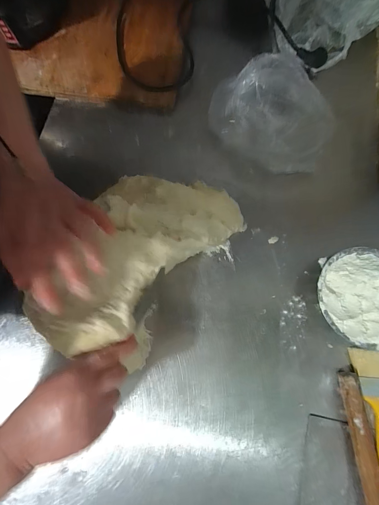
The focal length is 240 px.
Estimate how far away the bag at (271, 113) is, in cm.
42.8
